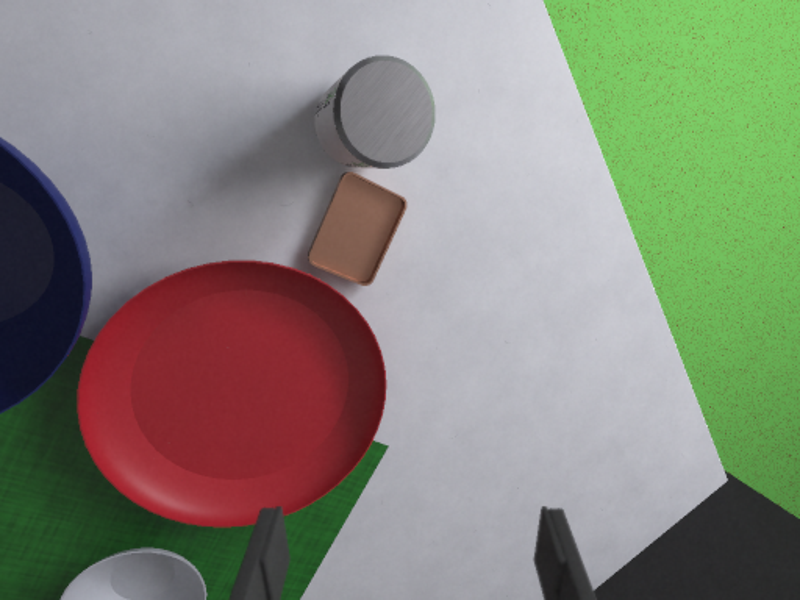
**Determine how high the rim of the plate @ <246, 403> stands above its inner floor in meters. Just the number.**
0.029

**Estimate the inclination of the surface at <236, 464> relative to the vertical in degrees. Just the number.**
90

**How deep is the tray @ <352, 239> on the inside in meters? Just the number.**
0.010

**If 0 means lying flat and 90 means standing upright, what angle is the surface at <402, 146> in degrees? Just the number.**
0

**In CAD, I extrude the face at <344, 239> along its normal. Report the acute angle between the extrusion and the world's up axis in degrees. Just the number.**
0

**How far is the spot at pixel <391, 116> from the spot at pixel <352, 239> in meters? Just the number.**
0.149

